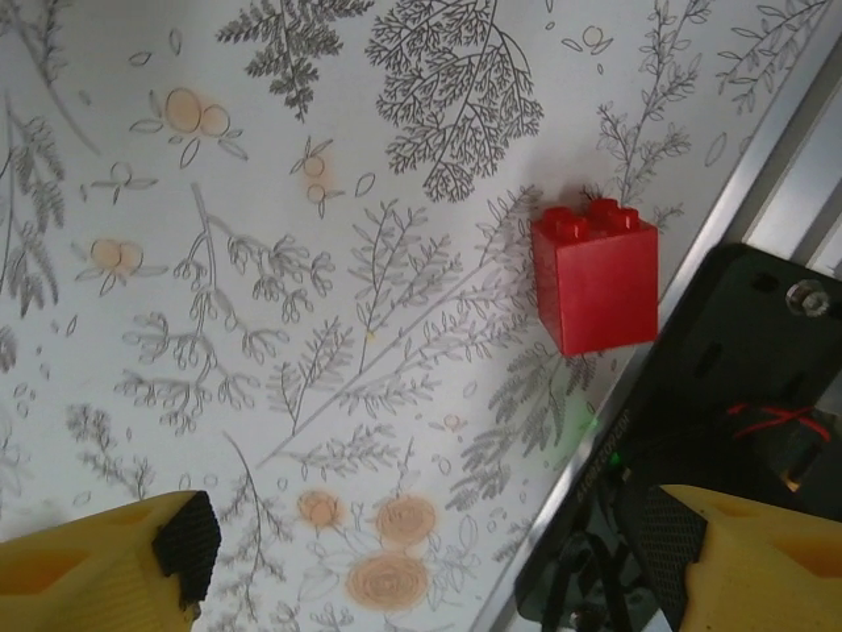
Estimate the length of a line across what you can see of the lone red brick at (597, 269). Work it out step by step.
Actual size ≈ 5.1 cm
Edges: (590, 200), (605, 349)
Size in the image = √((605 - 590)² + (349 - 200)²) = 150 px
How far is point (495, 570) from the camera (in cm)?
24.9
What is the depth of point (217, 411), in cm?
20.5
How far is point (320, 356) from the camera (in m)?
0.20
